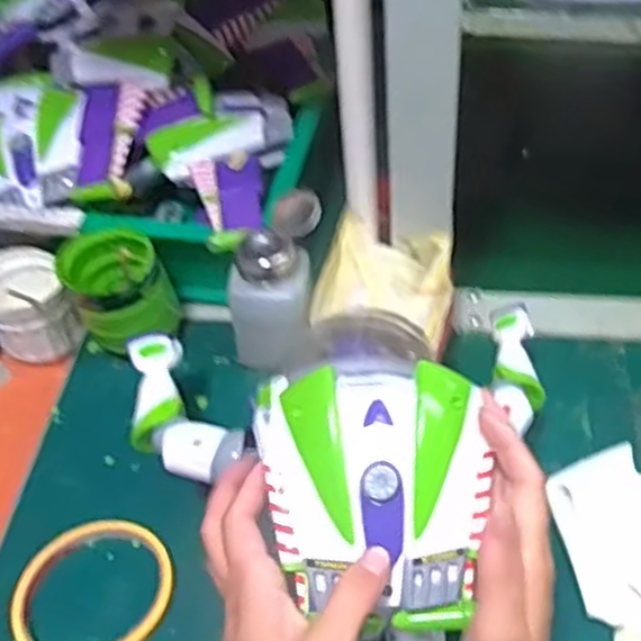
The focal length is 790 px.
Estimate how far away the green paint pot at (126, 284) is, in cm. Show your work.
Edges: (70, 240), (125, 354)
True size ≈ 9.1 cm
Size in pixels = sqrt((125 - 70)^2 + (354 - 240)^2) = 127 px
Distance from the camera = focal length * true size / size in pixels = 790 * 9.1 / 127 = 56.6 cm
